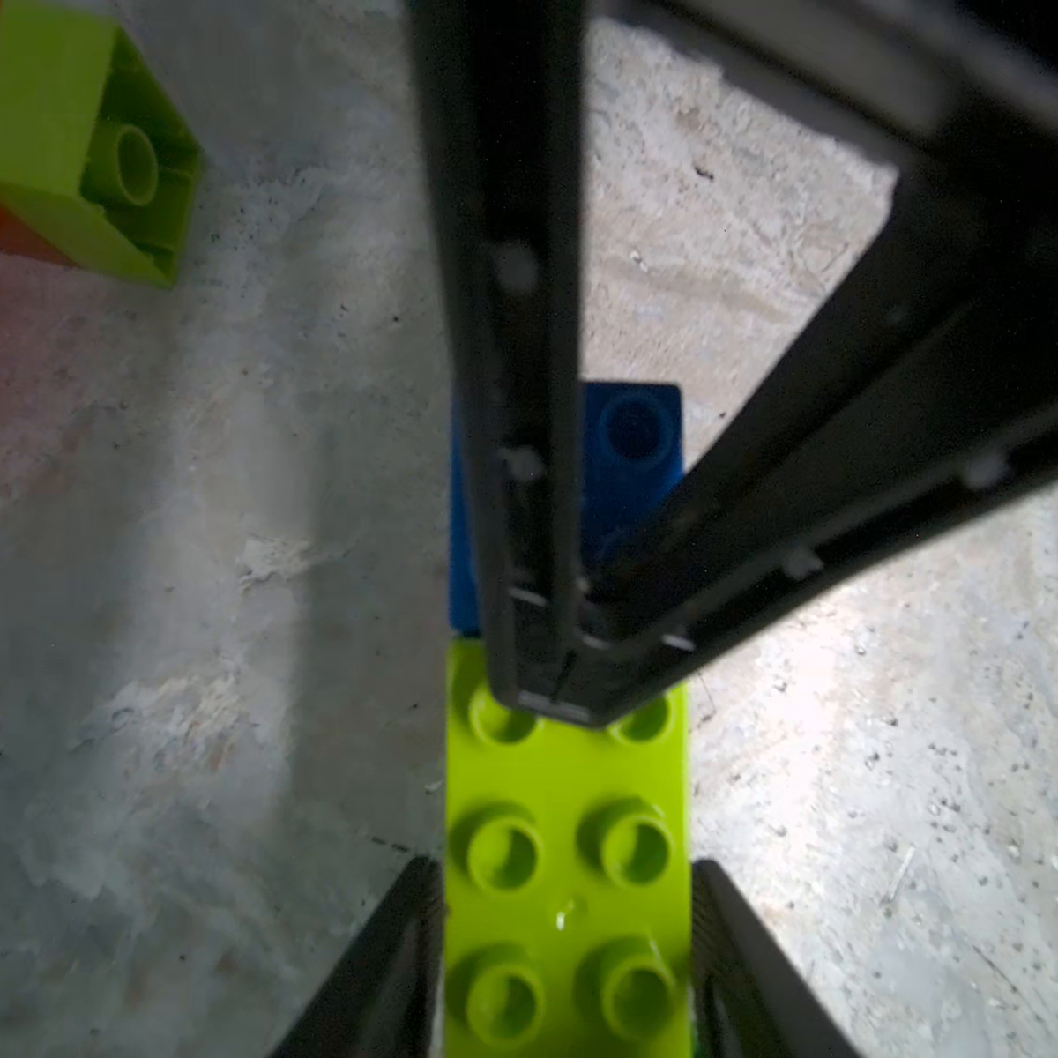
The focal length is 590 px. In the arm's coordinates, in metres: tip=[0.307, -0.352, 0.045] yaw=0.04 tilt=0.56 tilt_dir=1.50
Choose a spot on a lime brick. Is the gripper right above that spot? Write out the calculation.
Lime brick: at (569, 908)
Spot straight below the gripper: (563, 875)
Error right in the picture ≈ 0.000 m
Error up in the picture ≈ 0.005 m, after correcting for the viewing angle (in raw pixels, the point is below the landing spot)
Picture right, in the arm's axes = (cos(yaw), sin(yaw)) = (cos(0.04), sin(0.04)) = (0.999, 0.040)
Picture up, in the arm's axes = (-sin(yaw), cos(yaw)) = (-0.040, 0.999)
Move = error right × picture right + error up × picture up = 0.000 × (0.999, 0.040) + 0.005 × (-0.040, 0.999) = (0.000, 0.005) m
Goal = tip + move = (0.307, -0.352) + (0.000, 0.005) = (0.307, -0.347) m
Length of the move = √(0.000² + 0.005²) = 0.005 m
Lined up (within 0.02 m)? 0.005 < 0.02, so yes
